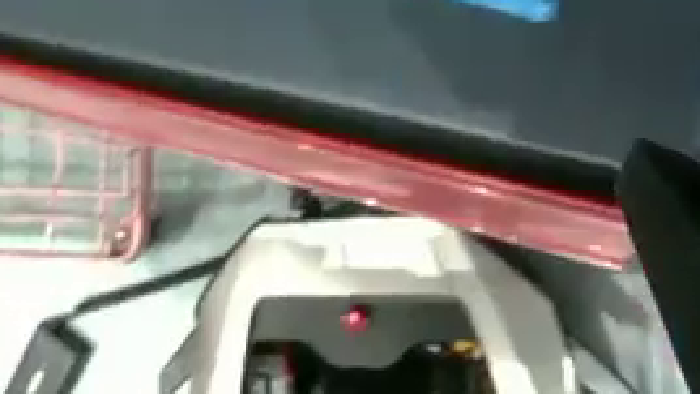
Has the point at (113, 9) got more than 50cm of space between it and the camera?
no

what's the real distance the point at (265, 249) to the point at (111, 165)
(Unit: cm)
37.7cm

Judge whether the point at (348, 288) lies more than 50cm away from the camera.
yes

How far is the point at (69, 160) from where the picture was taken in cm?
131.7cm

